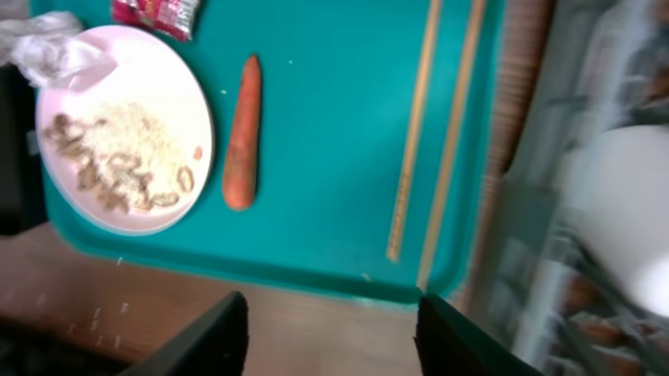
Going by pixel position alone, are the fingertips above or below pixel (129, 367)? above
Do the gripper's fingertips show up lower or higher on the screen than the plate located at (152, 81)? lower
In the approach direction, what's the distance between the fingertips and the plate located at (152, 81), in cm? approx. 24.3 centimeters
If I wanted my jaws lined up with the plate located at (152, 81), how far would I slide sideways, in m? left: 0.164 meters
